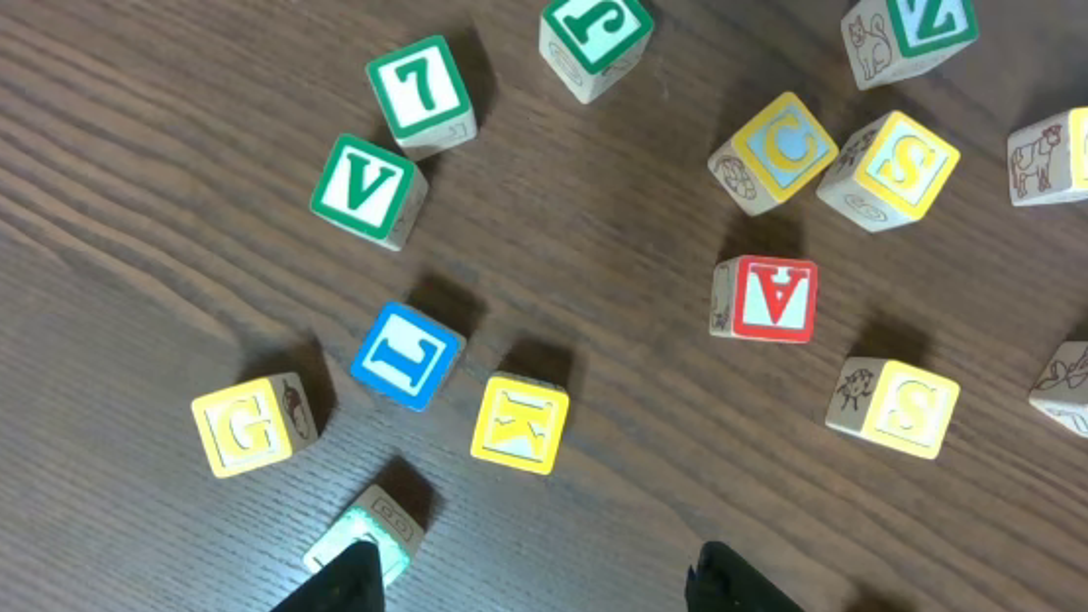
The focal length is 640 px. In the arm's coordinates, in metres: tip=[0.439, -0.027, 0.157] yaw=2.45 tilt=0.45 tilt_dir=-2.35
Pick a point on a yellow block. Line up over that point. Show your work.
Yellow block: pixel (524, 405)
Spot straight below the gripper: (514, 445)
Offset right in the picture: about 0.004 m
Offset up in the picture: about 0.015 m
Picture right, in the arm's axes = (cos(yaw), sin(yaw)) = (cos(2.45), sin(2.45)) = (-0.770, 0.638)
Picture up, in the arm's axes = (-sin(yaw), cos(yaw)) = (-0.638, -0.770)
Move = offset right * picture right + offset up * picture up = 0.004 * (-0.770, 0.638) + 0.015 * (-0.638, -0.770) = (-0.013, -0.009) m
Target = tip + move = (0.439, -0.027) + (-0.013, -0.009) = (0.426, -0.036) m
Distance to move = sqrt((-0.013)^2 + (-0.009)^2) = 0.016 m
Lined up before moving (within 0.02 m)? 0.016 < 0.02, so yes
